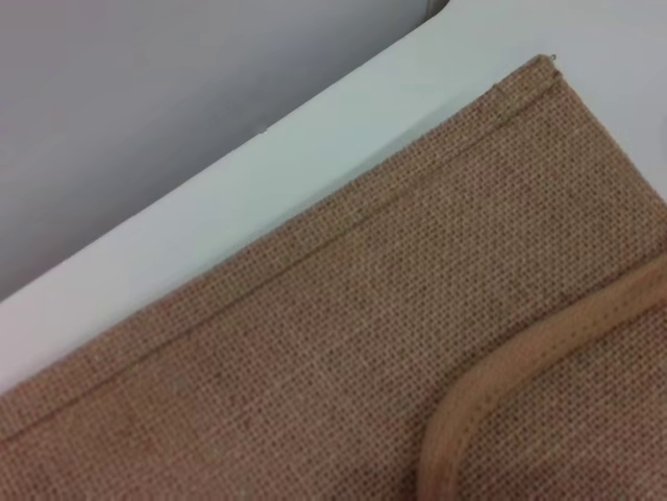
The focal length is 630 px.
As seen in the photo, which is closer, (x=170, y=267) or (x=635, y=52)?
(x=170, y=267)

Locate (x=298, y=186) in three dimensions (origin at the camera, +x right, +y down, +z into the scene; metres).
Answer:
(-0.013, -0.030, 0.286)

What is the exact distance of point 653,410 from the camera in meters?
0.231

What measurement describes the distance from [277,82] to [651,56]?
0.185 m

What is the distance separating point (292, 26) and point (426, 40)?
2.79 inches

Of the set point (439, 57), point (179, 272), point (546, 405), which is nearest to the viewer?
point (546, 405)

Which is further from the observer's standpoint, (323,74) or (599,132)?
(323,74)

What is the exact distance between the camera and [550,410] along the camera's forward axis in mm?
231

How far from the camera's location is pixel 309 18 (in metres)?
0.304

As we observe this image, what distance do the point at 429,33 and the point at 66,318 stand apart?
0.722 ft

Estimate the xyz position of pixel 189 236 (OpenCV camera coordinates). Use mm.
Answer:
(-59, -7, 275)

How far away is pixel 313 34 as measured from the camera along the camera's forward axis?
313mm

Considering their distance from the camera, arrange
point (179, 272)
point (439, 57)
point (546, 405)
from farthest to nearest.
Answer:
point (439, 57) → point (179, 272) → point (546, 405)

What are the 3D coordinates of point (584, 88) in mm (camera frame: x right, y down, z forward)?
(123, -79, 306)

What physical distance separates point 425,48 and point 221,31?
0.351 feet

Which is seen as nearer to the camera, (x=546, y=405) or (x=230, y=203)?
(x=546, y=405)

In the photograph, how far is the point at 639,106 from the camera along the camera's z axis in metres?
0.300

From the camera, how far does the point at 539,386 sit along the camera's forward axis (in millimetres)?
235

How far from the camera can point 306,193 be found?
28.4 cm

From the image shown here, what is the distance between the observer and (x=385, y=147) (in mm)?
293

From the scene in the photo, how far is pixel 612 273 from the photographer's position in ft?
0.827

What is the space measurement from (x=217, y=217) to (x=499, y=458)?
15.0cm

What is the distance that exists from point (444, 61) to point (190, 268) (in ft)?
0.529
